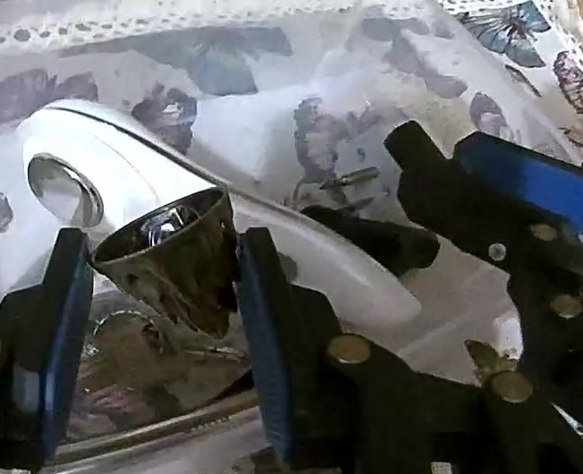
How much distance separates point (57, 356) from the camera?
0.079 m

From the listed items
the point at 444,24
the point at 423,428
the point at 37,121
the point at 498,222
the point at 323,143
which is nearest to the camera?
the point at 423,428

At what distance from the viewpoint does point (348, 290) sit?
0.182 meters

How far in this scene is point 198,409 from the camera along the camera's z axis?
0.166 metres

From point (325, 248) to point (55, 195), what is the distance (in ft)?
0.298

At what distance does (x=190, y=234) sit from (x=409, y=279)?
12.6 cm

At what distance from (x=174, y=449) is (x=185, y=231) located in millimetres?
73

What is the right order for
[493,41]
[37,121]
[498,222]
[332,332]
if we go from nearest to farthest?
[332,332] → [498,222] → [37,121] → [493,41]

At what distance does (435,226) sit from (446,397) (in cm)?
7.7

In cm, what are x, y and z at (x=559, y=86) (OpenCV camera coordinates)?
(19.8, -9.4, 35.5)

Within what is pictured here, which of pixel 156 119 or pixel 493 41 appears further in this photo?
pixel 493 41

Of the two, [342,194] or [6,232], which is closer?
[6,232]

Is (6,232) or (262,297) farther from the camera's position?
(6,232)

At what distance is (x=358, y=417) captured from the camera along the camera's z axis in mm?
76

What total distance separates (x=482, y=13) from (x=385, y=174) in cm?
22.4

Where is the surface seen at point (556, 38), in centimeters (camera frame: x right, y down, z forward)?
(21.1, -13.5, 37.1)

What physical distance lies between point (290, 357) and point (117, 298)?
0.108 m

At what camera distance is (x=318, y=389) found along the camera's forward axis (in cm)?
8.2

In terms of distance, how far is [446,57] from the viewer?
21.7 centimetres

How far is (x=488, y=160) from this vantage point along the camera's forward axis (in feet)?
0.555

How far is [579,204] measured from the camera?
0.501 feet

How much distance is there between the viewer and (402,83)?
0.806 feet

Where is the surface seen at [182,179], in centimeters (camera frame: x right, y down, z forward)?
(-3.4, -1.8, 17.2)
